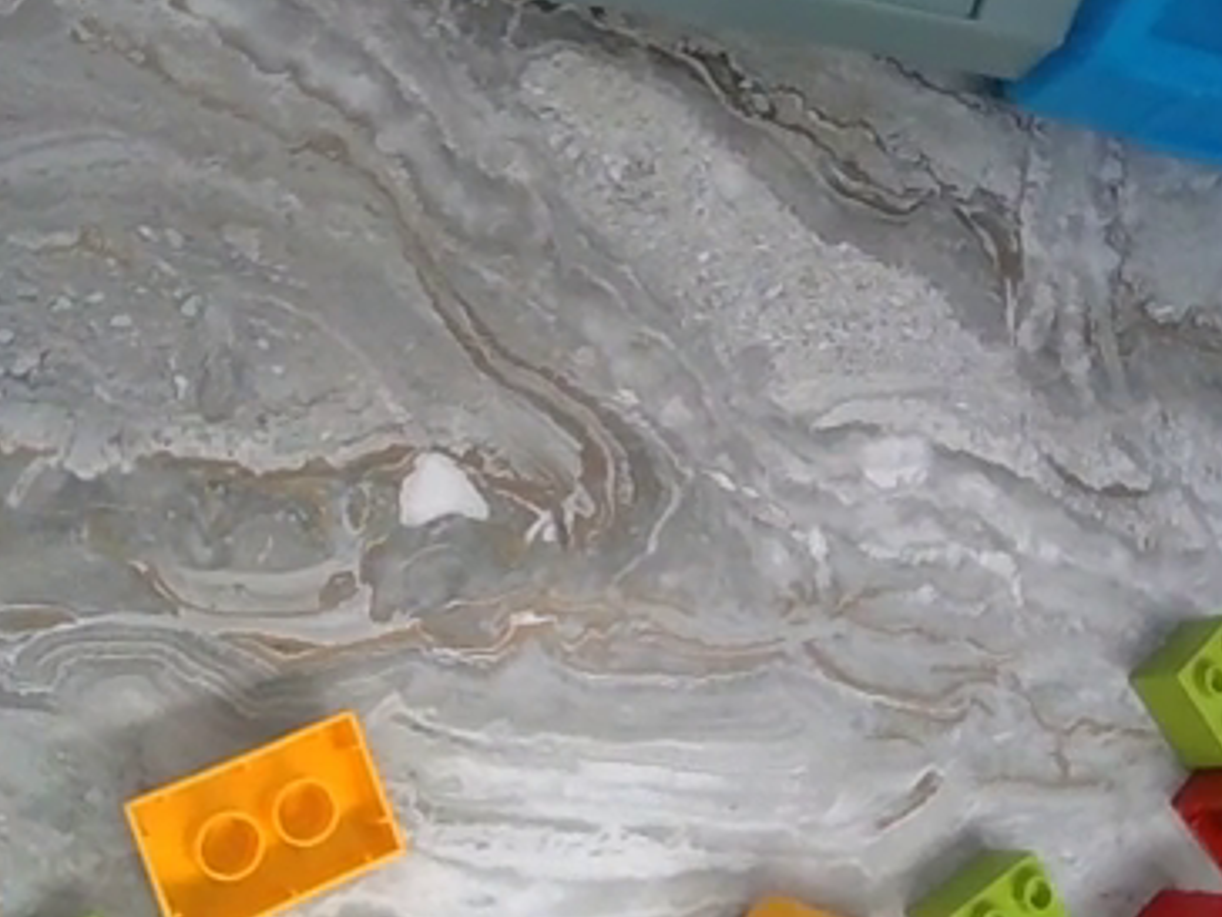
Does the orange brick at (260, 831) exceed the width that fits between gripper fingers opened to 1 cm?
yes
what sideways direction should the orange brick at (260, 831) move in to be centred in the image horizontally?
right
